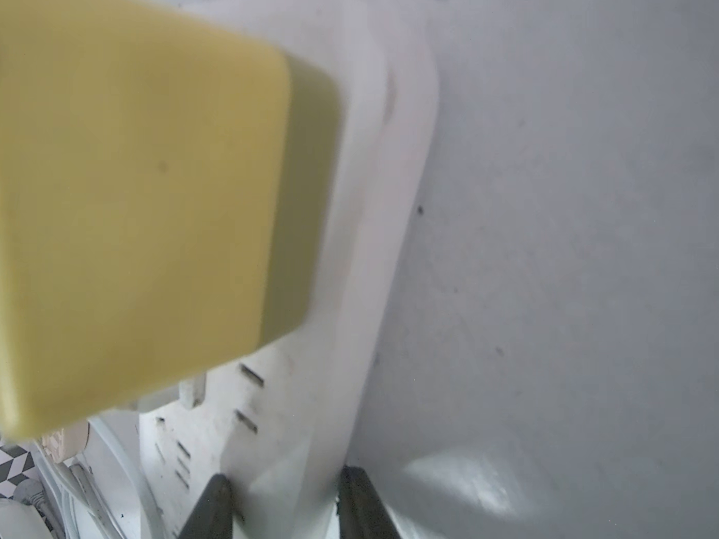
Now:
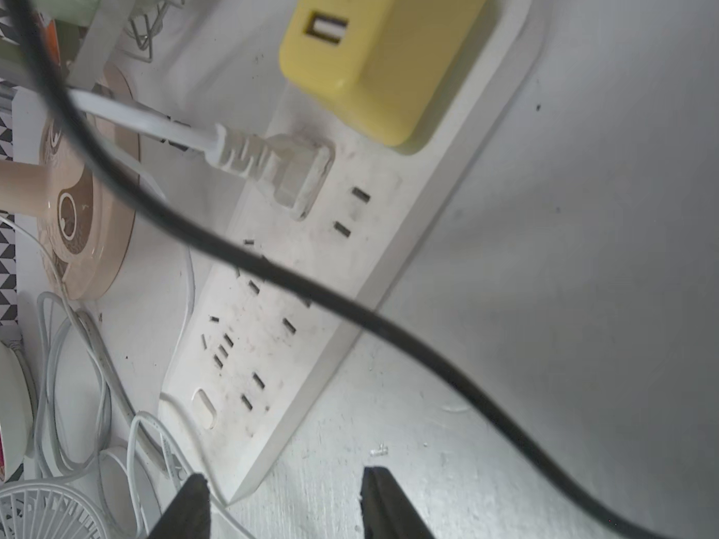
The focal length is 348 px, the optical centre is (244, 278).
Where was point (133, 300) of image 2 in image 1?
[110, 455]
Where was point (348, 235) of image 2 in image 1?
[256, 430]
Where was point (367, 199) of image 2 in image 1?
[262, 387]
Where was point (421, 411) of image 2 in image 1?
out of view
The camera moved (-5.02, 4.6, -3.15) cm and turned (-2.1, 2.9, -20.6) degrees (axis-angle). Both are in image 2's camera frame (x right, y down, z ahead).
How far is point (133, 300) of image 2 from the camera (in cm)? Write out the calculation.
Match in image 1: (110, 455)
Lens distortion: small, but non-square pixels can throw off triangulation
Depth by eye ≈ 26.2 cm
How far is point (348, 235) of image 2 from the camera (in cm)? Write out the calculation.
Match in image 1: (256, 430)
Lens distortion: small, but non-square pixels can throw off triangulation
Depth by eye ≈ 12.4 cm
